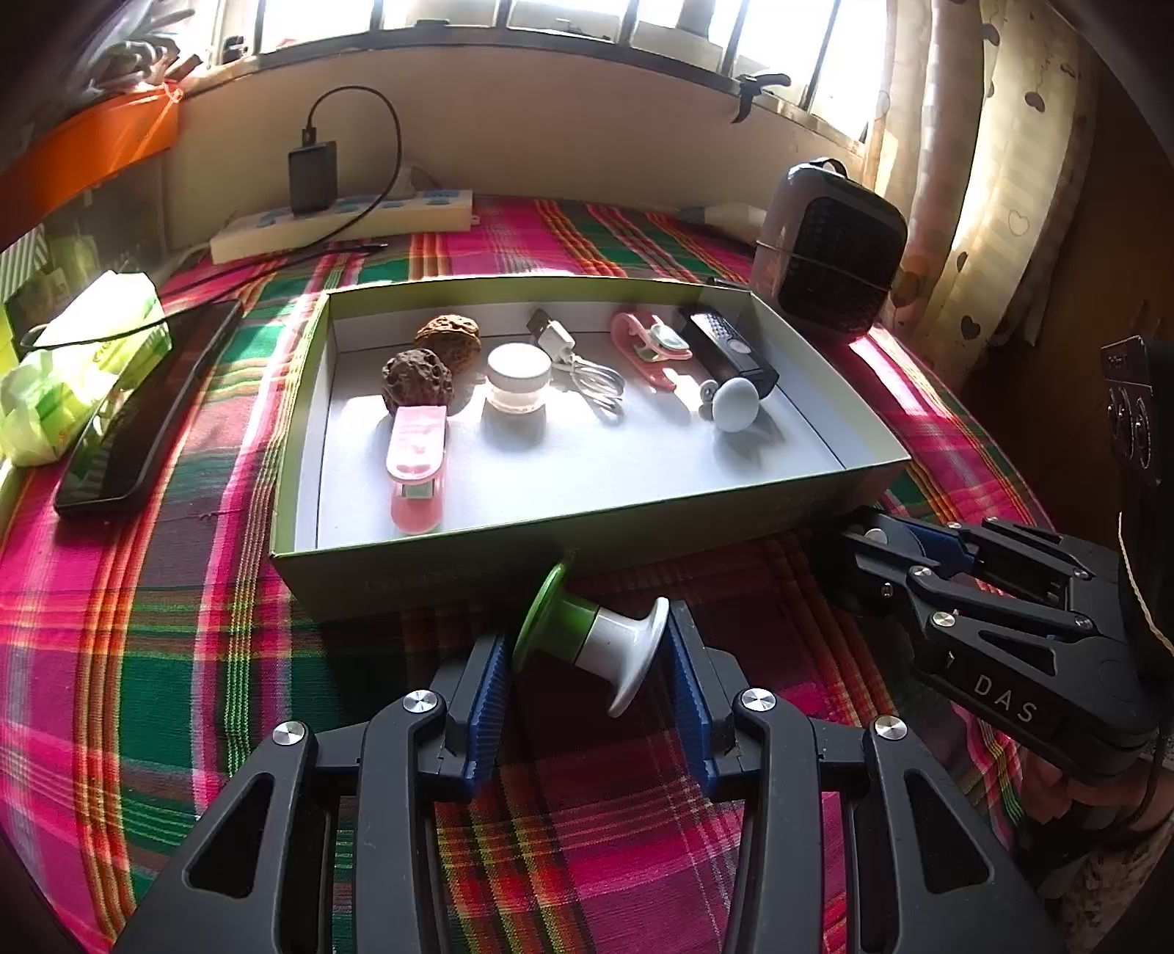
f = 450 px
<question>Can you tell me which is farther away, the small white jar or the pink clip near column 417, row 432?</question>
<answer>Of the small white jar and the pink clip near column 417, row 432, the one sitting further away is the small white jar.</answer>
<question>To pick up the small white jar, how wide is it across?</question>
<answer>The physical width of the small white jar comes out to 2.6 centimetres.</answer>
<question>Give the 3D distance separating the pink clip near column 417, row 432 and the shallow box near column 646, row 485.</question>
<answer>From the pink clip near column 417, row 432 to the shallow box near column 646, row 485 it is 8.8 centimetres.</answer>
